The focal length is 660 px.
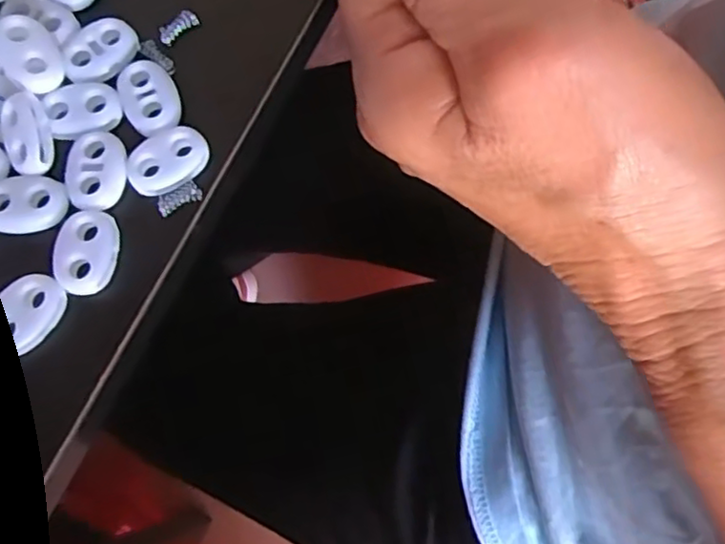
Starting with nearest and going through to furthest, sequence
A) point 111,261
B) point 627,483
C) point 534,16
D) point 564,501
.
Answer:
1. point 534,16
2. point 111,261
3. point 627,483
4. point 564,501

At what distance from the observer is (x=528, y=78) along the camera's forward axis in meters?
0.113

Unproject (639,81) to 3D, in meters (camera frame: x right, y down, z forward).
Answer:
(0.047, -0.032, 0.112)

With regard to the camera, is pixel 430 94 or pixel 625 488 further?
pixel 625 488

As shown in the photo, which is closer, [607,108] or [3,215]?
[607,108]

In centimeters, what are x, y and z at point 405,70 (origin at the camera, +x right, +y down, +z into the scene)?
(0.9, -4.0, 13.2)

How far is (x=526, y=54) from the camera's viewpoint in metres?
0.112

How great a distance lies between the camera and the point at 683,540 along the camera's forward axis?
0.690ft

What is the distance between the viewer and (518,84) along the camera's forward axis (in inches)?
4.48

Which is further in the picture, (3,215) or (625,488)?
(625,488)

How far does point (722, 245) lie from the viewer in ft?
0.396

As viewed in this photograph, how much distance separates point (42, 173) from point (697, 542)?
0.225 m

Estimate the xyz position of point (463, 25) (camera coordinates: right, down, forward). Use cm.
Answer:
(1.8, -4.5, 12.1)

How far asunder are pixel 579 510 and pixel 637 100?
0.594 ft

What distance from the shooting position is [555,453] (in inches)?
9.93

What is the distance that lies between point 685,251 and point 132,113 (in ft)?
0.470

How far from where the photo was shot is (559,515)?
9.74 inches

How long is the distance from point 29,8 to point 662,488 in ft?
0.797

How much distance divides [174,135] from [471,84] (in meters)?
0.093

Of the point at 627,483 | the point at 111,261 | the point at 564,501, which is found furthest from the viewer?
the point at 564,501

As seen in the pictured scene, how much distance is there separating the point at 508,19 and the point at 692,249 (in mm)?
53

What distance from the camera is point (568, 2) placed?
111 millimetres

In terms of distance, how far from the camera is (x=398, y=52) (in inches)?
5.26
